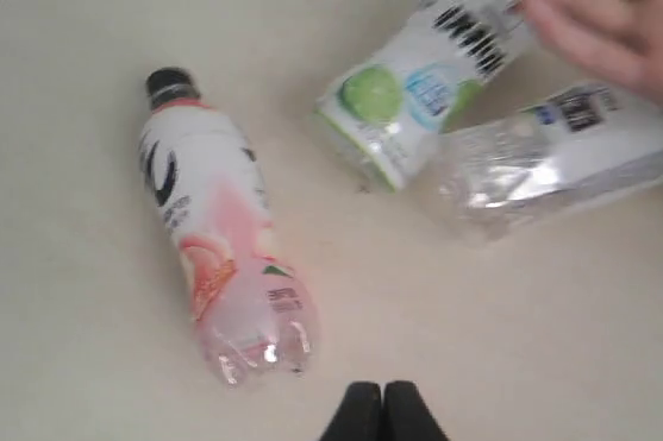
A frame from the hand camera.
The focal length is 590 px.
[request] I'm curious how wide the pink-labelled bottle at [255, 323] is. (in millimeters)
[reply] Looks like 56 millimeters.
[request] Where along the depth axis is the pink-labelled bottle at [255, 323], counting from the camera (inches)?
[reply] 12.0 inches from the camera.
